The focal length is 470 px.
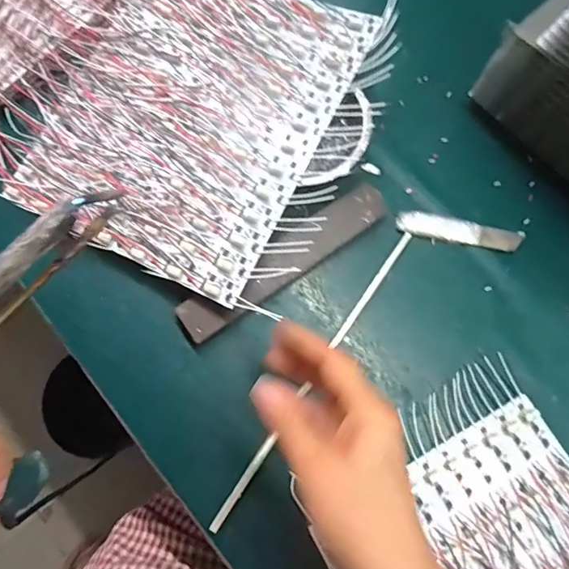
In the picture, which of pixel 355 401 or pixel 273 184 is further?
pixel 273 184

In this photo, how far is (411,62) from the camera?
1.580ft

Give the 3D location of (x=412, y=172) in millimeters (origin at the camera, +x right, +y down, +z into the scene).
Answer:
(114, -104, 445)

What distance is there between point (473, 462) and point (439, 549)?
0.066 meters

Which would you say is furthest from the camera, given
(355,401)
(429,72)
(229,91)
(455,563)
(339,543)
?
(429,72)

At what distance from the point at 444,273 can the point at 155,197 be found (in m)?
0.254

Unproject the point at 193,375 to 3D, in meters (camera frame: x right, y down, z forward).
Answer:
(-0.076, 0.074, 0.383)

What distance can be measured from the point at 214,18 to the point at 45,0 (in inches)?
6.82

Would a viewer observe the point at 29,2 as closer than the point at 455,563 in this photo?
No

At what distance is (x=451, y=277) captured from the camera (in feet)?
1.389

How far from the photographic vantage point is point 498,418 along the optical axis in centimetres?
39.2

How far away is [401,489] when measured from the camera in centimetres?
25.1

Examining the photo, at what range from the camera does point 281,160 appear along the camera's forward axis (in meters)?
0.382

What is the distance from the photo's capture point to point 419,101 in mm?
467

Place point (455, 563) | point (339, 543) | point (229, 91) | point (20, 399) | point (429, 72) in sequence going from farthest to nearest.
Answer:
point (20, 399), point (429, 72), point (229, 91), point (455, 563), point (339, 543)

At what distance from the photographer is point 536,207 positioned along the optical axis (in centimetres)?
44.8

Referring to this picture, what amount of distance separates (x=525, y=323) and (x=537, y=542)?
15.8 centimetres

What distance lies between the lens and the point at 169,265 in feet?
1.206

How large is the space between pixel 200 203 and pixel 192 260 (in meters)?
0.048

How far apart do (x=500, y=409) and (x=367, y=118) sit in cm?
25.5

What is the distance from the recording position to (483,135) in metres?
0.464

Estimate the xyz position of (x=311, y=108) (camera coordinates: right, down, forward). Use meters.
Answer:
(0.021, -0.150, 0.394)

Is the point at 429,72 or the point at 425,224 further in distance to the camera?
the point at 429,72
